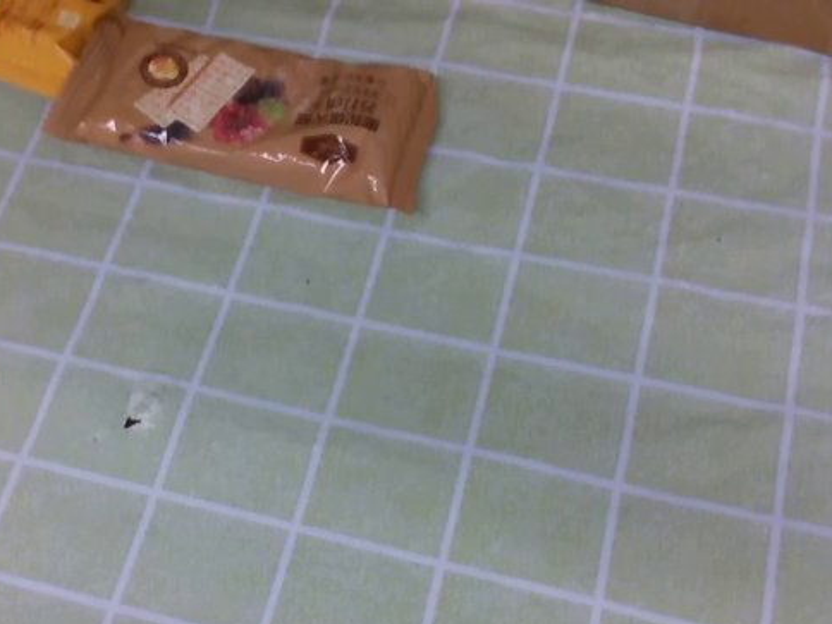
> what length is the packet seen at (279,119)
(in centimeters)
14.1 cm
